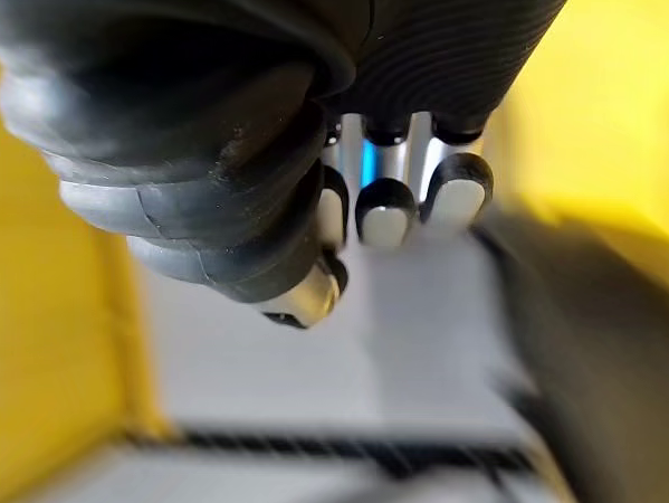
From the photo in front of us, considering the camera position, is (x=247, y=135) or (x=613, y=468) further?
(x=613, y=468)

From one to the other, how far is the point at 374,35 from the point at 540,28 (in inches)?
1.42

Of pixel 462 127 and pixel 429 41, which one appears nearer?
pixel 429 41

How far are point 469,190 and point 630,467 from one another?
12.7 centimetres

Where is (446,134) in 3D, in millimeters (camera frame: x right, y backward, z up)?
(35, -106, 36)

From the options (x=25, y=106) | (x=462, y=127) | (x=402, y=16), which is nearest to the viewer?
(x=25, y=106)

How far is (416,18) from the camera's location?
6.7 cm

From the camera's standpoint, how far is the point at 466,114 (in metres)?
0.095

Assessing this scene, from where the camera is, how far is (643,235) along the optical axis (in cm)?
17.6

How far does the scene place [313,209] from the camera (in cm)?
8.6

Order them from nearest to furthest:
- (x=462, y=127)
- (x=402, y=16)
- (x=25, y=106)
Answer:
(x=25, y=106), (x=402, y=16), (x=462, y=127)

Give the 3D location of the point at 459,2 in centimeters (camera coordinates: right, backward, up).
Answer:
(2.4, -6.5, 4.7)

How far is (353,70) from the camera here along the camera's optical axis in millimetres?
64

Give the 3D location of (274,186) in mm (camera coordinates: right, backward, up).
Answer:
(-11, -63, 12)

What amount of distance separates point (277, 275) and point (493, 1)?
0.074 meters

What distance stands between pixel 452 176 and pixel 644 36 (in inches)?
6.43

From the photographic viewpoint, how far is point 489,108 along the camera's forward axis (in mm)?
95

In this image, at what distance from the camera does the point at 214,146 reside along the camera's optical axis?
5.2 cm

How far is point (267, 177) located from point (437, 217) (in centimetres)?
7.7

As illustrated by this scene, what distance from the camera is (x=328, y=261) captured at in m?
0.113

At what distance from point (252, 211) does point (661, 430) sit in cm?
17.4

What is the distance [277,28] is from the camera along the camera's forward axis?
4.8 cm

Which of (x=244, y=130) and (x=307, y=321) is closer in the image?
(x=244, y=130)
